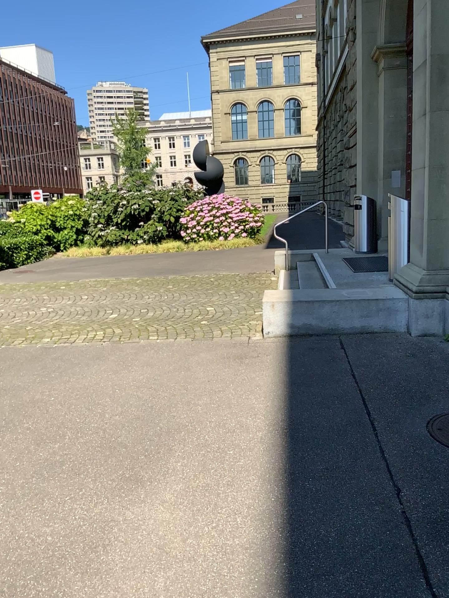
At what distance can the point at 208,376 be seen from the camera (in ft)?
14.3

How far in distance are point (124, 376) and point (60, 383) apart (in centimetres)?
54

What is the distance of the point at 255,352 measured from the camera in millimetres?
4945

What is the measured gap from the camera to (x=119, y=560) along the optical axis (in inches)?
85.5

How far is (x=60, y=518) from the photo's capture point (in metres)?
2.48

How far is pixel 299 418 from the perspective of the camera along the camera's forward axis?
342cm

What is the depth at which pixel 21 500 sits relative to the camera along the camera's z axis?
2.66 metres

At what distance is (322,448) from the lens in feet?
9.84

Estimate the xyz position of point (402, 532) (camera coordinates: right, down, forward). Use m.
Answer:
(0.80, 1.07, 2.22)

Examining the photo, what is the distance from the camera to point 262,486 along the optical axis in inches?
106

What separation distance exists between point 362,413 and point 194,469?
49.4 inches

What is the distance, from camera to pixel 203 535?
91.2 inches

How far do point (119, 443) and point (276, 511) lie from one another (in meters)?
1.21

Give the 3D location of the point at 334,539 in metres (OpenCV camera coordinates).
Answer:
(0.49, 1.10, 2.21)

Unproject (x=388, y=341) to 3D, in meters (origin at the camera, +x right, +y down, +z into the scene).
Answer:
(1.63, 0.48, 4.93)

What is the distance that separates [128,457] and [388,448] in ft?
5.11

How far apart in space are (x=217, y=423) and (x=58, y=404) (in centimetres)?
131
